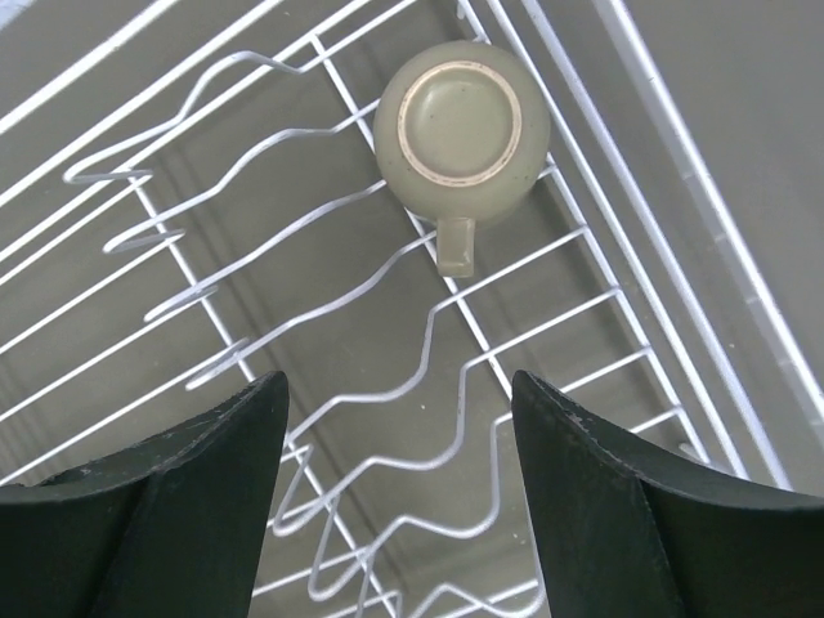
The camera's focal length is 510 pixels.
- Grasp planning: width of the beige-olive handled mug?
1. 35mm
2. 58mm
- 2
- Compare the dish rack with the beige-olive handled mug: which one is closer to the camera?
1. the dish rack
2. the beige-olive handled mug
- 2
